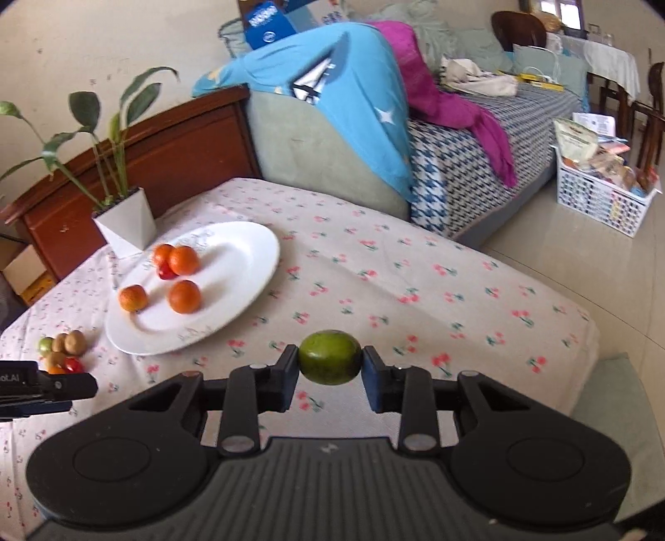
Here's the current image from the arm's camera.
camera depth of the cherry-print tablecloth @ (416, 283): 247 millimeters
the round green fruit @ (331, 357) distance to camera: 121 millimeters
range to the white oval plate @ (249, 254): 314 millimeters
